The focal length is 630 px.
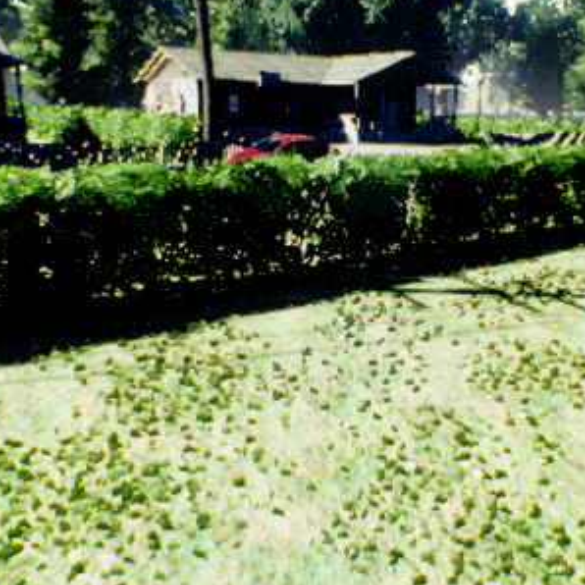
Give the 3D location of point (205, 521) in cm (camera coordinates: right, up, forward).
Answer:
(-62, -168, 485)

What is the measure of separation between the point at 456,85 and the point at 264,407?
158 feet

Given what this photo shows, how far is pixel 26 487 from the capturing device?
17.6ft

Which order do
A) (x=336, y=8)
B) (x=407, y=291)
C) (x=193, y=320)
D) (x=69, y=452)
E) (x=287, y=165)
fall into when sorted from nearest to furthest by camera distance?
1. (x=69, y=452)
2. (x=193, y=320)
3. (x=407, y=291)
4. (x=287, y=165)
5. (x=336, y=8)

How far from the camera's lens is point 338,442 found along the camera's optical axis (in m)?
5.94

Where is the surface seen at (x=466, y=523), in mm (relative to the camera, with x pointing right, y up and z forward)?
(1331, -1734, 4738)

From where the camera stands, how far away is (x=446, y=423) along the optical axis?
6.22m

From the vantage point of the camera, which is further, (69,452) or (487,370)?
(487,370)

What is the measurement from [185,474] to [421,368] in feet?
10.5

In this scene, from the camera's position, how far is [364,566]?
4320 mm

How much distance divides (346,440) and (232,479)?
1145mm

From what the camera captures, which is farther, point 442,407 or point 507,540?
point 442,407

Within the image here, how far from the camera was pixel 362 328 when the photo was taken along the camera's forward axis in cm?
868

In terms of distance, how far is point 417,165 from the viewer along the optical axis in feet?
39.5

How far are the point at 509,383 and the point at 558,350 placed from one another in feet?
4.53

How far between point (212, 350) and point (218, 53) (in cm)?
4473

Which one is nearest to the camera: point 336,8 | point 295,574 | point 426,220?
point 295,574

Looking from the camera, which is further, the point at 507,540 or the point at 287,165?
the point at 287,165

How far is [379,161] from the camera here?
476 inches

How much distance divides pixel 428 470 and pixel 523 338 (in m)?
3.59

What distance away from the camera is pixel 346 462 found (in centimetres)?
563

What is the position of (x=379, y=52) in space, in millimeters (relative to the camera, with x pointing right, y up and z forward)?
(9333, 25283, 63974)

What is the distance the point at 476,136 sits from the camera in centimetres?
5405
